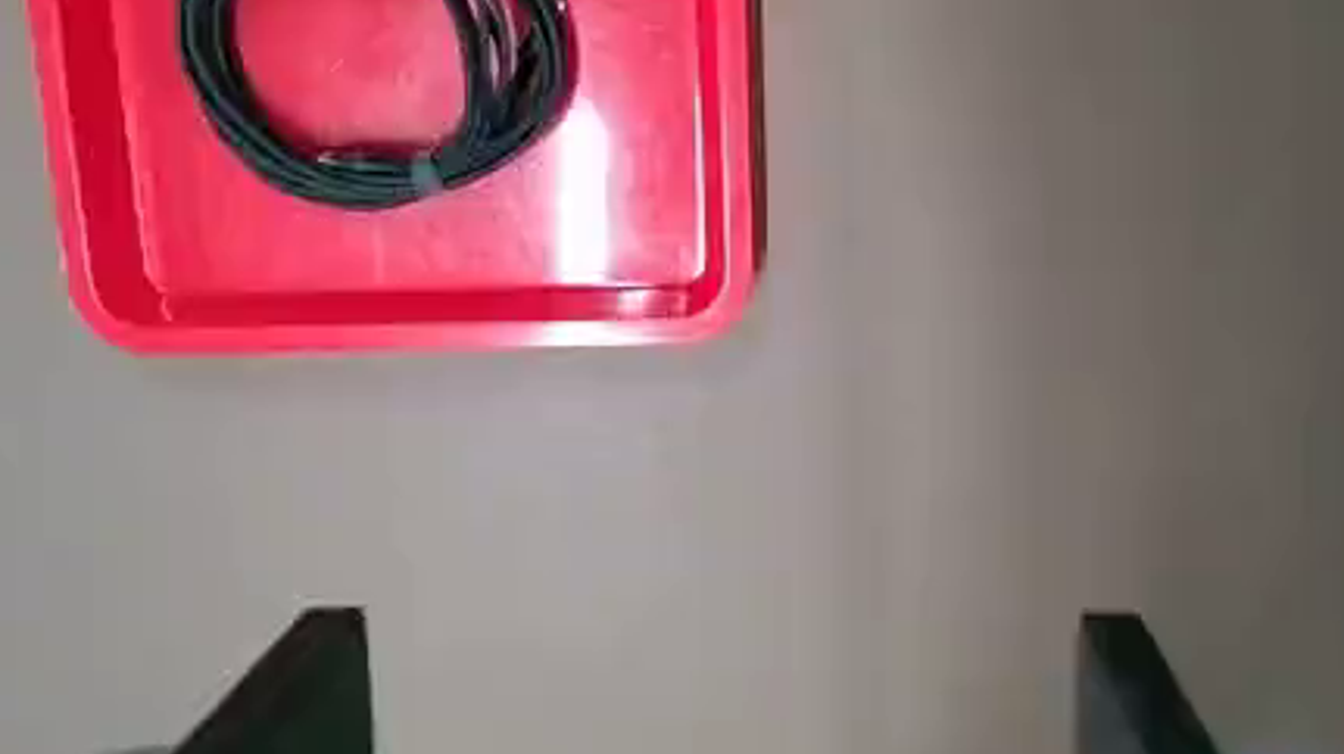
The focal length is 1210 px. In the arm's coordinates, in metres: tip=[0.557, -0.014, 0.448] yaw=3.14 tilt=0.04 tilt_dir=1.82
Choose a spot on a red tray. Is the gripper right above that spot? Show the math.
Red tray: pixel (665, 66)
Going straight down, the gripper lands at: (787, 194)
Offset right in the image ≈ -0.058 m
Offset up in the image ≈ 0.062 m
Image right, in the arm's axes = (cos(yaw), sin(yaw)) = (cos(3.14), sin(3.14)) = (-1.000, 0.002)
Image up, in the arm's axes = (-sin(yaw), cos(yaw)) = (-0.002, -1.000)
Move = offset right × image right + offset up × image up = -0.058 × (-1.000, 0.002) + 0.062 × (-0.002, -1.000) = (0.058, -0.062) m
New position = tip + move = (0.557, -0.014) + (0.058, -0.062) = (0.615, -0.076) m
Length of the move = √(0.058² + (-0.062)²) = 0.085 m
Lined up (within 0.02 m)? 0.085 ≥ 0.02, so no
